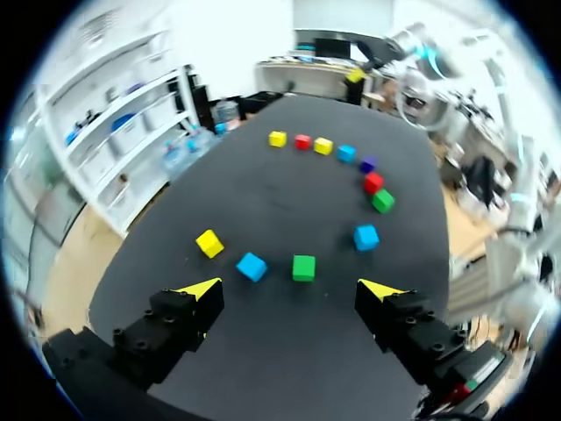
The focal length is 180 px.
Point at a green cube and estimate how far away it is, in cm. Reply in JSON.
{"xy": [304, 263], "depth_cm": 25.5}
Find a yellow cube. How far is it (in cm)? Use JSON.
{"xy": [209, 243], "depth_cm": 28.0}
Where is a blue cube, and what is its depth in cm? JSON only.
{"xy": [252, 267], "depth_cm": 25.6}
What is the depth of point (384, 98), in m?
1.751
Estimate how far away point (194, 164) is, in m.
0.464
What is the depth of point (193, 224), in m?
0.339
